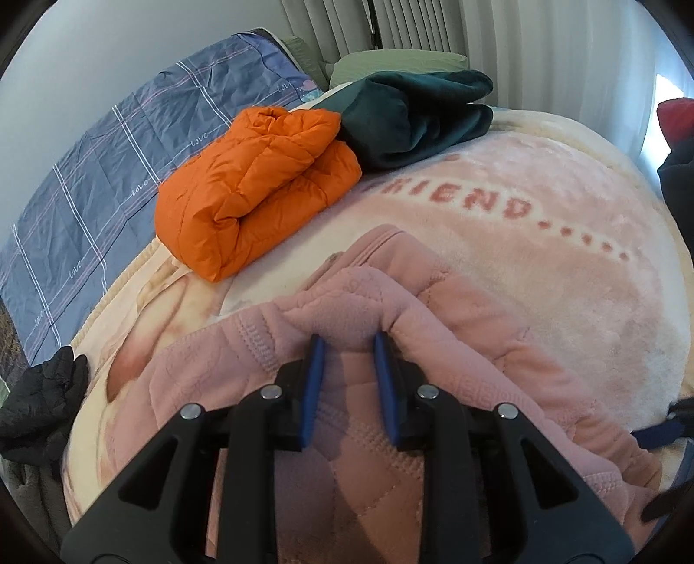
Compute the depth of pixel [239, 243] in camera coordinates. Tell me briefly.
=> It's roughly 23.2 cm from the lens.
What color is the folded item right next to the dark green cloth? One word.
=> Orange
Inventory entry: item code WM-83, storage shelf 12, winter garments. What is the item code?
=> WM-83
From where this photo was taken, how far away is pixel [350, 129]? Tell me briefly.
=> Its depth is about 27.0 cm.
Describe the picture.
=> A gripper holds a pink quilted garment above a bed with a printed plush blanket, where an orange puffy item, a dark green cloth and other folded fabrics lie.
